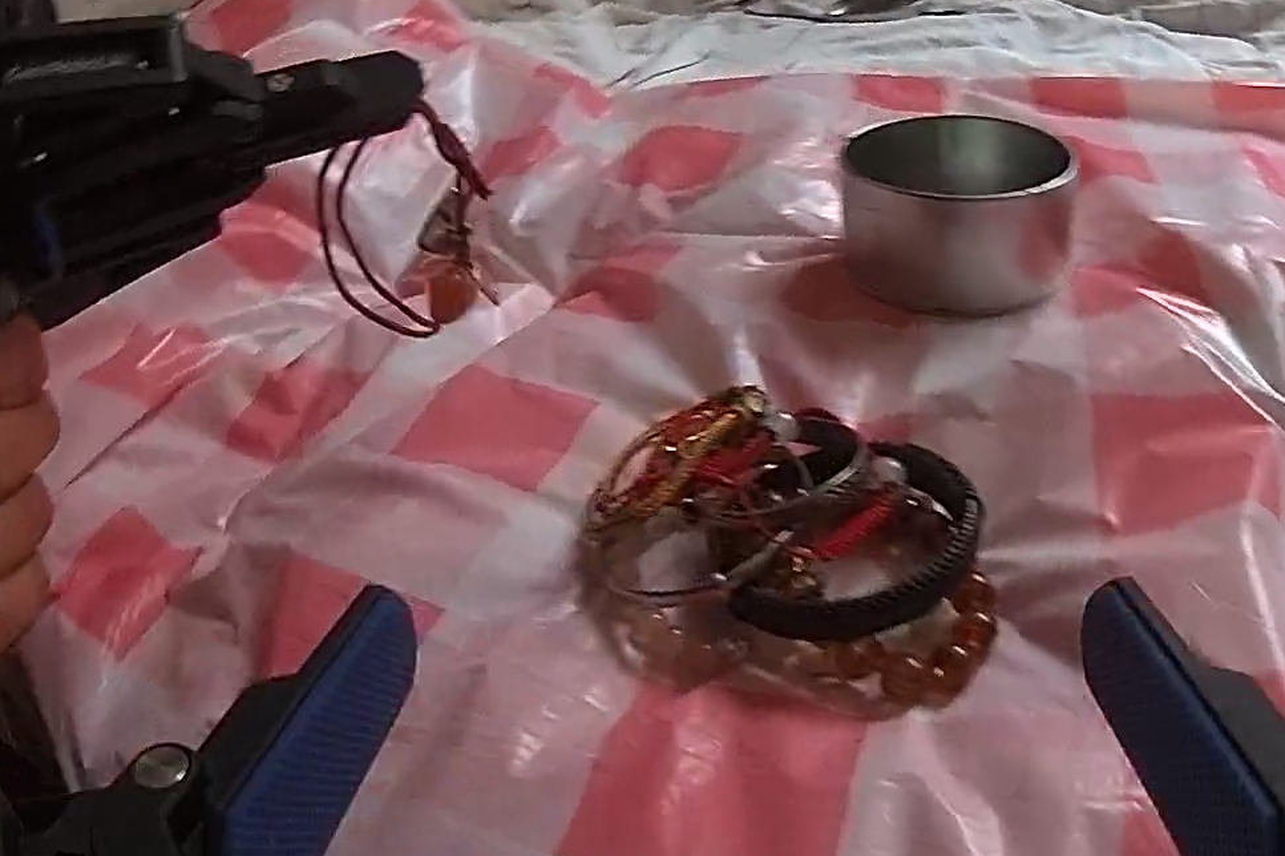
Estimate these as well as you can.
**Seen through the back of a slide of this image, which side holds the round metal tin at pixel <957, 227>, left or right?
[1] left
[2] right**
[1] left

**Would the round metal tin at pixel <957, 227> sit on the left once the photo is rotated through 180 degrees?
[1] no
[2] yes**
[2] yes

